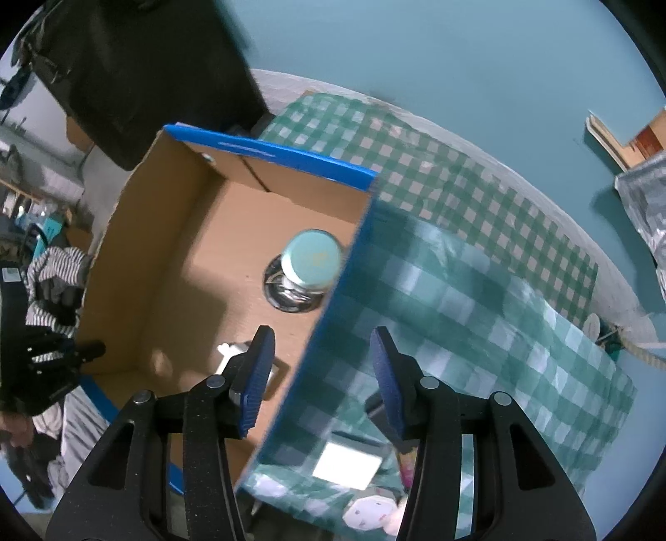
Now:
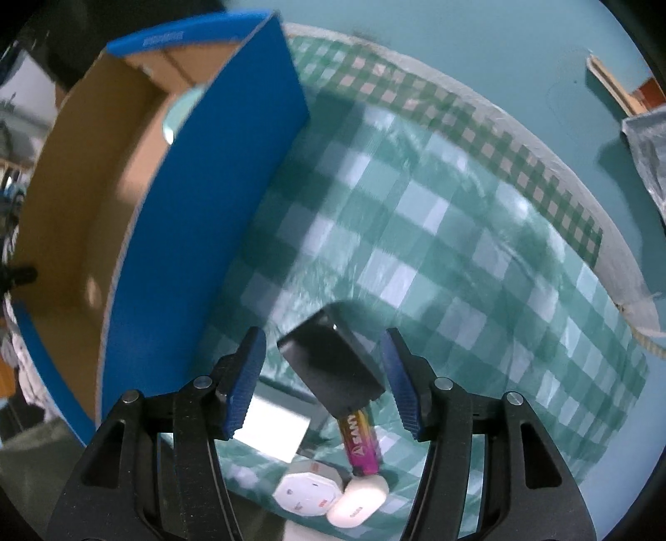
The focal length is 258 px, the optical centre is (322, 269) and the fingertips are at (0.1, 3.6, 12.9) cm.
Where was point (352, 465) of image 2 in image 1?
[404, 486]
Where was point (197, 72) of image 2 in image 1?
[273, 181]
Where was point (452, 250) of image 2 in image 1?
[475, 335]
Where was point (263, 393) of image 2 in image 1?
[340, 441]
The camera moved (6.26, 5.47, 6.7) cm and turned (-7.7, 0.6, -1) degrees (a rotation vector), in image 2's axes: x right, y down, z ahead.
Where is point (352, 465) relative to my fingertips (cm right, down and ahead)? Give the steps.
Same point in image 1: (404, 486)
Lens distortion: too large to triangulate
Depth by eye ≈ 16.8 cm
Right of the camera ≈ 2.5 cm
Down from the camera ≈ 16.4 cm
Offset = (right, down, depth) - fingertips = (2.5, 16.4, 16.8) - (0.1, 3.6, 12.9) = (2.4, 12.8, 3.9) cm
Between the fingers? no
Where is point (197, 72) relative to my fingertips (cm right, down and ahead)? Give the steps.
Same point in image 1: (273, 181)
Lens distortion: too large to triangulate
Depth by eye ≈ 16.0 cm
Right of the camera ≈ -11.3 cm
Down from the camera ≈ -17.8 cm
Offset = (right, down, depth) - fingertips = (-11.3, -17.8, 16.0) - (0.1, 3.6, 12.9) = (-11.4, -21.4, 3.1) cm
Between the fingers? no
